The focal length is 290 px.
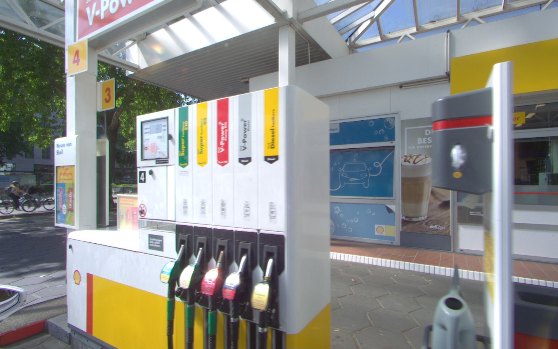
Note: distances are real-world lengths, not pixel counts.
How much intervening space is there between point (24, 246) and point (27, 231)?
2.92 metres

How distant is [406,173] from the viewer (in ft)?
19.9

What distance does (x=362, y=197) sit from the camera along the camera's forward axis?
6.51 m

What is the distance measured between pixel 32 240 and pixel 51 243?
4.01 ft

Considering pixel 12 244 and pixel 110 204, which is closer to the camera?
pixel 110 204

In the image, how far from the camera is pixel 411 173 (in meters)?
6.03

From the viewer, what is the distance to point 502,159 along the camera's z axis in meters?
9.20

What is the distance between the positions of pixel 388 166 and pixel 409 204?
91 cm

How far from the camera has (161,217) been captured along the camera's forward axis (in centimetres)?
1245

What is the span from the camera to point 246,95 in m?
1.37

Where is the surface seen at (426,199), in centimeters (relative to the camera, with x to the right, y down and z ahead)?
(303, 38, 588)

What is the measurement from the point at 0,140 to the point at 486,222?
2031 inches

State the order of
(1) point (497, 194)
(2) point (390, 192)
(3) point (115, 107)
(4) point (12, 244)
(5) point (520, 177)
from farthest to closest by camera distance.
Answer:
(4) point (12, 244) → (2) point (390, 192) → (1) point (497, 194) → (3) point (115, 107) → (5) point (520, 177)

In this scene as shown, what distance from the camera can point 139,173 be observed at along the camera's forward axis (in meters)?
2.00

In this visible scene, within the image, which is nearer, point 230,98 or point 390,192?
point 230,98

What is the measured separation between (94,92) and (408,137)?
561 cm

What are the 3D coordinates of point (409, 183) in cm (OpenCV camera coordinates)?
(275, 7, 606)

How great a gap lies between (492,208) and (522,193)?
5191mm

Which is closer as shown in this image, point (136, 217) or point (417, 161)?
point (417, 161)

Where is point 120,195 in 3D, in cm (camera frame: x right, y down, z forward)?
(-145, 13, 259)

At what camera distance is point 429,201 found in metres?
5.86

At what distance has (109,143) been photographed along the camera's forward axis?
116 inches

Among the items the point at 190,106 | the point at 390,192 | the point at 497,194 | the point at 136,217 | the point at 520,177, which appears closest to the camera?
the point at 520,177
